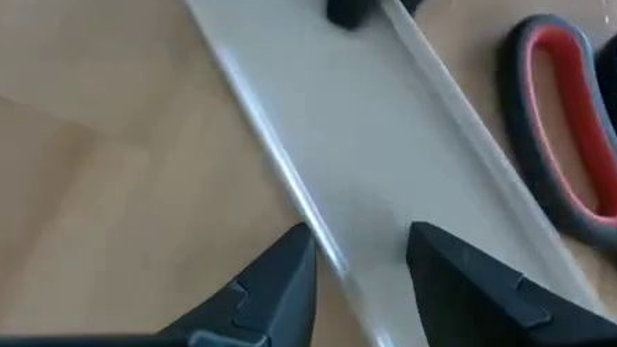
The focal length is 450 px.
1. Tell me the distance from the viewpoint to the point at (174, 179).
About 0.117 m from the camera.
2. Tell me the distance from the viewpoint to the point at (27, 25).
About 0.120 m from the camera.
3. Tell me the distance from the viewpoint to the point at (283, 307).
About 0.065 m from the camera.
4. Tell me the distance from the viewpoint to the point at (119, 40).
About 0.123 m from the camera.
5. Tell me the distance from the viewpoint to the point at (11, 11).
About 0.120 m from the camera.
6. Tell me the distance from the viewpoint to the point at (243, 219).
About 0.118 m from the camera.
